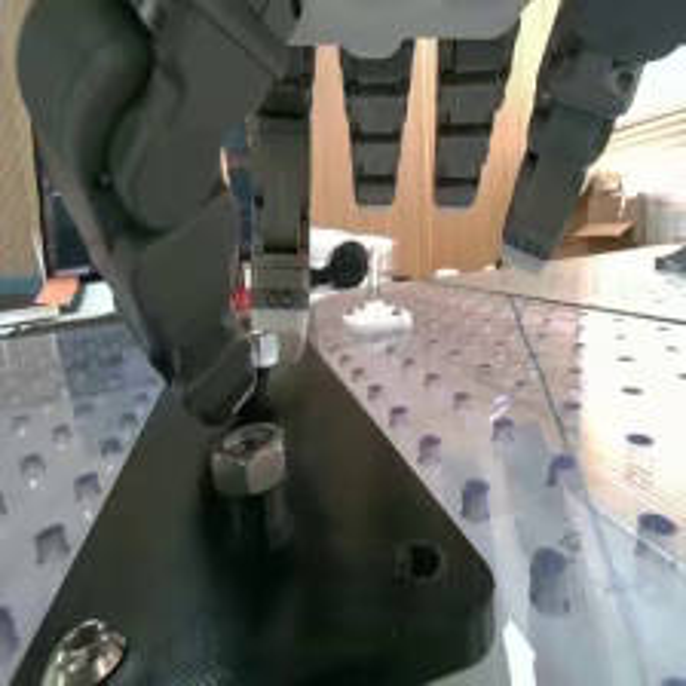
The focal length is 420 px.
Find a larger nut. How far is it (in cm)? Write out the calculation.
Pixel: (252, 460)
Edges: (212, 460), (283, 460)
Span in pixels = 283 − 212 = 71 px
Real span ≈ 1.3 cm
Distance from the camera = focal length × real span / span in pixels = 420 × 1.3 / 71 = 7.7 cm
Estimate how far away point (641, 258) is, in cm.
48.9
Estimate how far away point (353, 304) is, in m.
0.393
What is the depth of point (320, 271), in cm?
119.3
